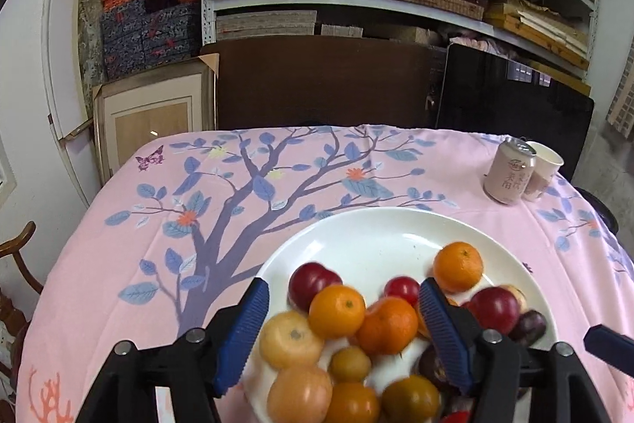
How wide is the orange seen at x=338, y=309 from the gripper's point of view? 36 mm.
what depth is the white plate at 258 mm.
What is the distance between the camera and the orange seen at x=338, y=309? 157 mm.
